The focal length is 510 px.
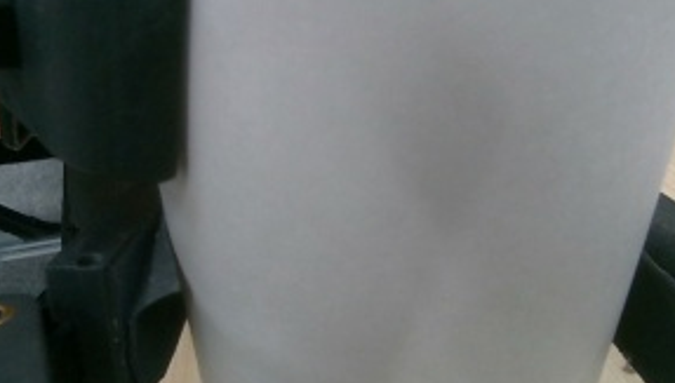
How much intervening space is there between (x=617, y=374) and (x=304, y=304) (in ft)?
0.579

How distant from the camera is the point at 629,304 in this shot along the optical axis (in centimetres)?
7.8

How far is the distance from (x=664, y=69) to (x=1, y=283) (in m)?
1.198

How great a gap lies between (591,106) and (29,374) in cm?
6.2

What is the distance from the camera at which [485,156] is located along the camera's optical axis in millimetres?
50

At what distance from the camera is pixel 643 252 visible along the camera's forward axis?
0.248 ft

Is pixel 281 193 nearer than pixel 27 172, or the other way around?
pixel 281 193

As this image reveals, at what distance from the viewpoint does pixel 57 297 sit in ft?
0.206

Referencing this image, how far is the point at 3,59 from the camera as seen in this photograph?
0.066 m

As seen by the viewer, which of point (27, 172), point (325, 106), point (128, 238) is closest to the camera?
point (325, 106)

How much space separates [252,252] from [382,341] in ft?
0.059

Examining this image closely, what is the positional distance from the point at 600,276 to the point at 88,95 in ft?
0.216

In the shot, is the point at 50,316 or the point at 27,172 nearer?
the point at 50,316

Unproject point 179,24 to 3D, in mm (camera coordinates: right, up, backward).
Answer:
(-16, 17, -52)

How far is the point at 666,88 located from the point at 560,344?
0.032 m

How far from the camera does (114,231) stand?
71mm

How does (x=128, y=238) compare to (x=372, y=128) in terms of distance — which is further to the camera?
(x=128, y=238)

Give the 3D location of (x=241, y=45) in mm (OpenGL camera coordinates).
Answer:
(-9, 14, -49)

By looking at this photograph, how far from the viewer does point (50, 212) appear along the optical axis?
1165 millimetres

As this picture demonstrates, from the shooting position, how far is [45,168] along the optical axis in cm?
130.4

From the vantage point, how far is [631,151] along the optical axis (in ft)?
0.181

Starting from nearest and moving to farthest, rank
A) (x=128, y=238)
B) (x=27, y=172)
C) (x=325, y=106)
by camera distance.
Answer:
(x=325, y=106) < (x=128, y=238) < (x=27, y=172)

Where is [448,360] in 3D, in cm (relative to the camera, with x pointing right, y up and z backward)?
(1.3, -2.0, -6.1)
